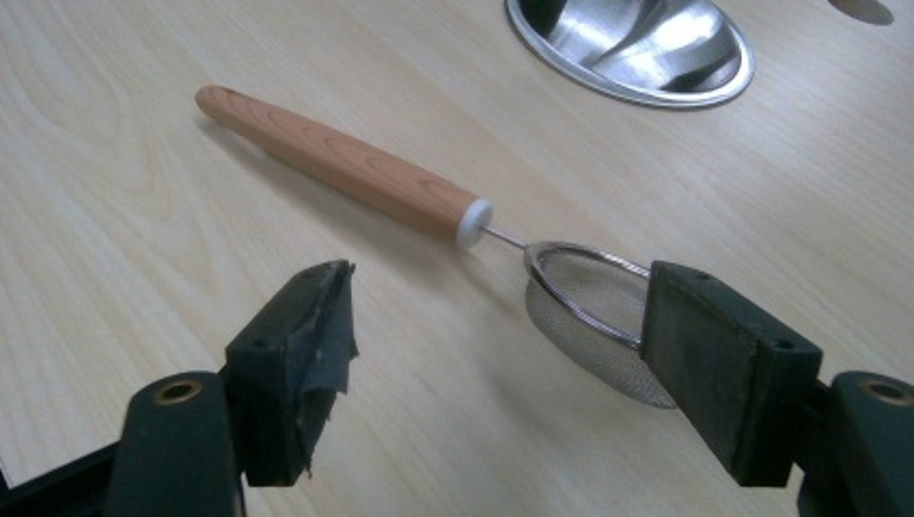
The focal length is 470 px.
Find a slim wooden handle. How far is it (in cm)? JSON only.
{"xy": [363, 171], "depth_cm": 14.9}
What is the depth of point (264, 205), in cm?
17.0
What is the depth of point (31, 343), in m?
0.13
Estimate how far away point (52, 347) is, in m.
0.13
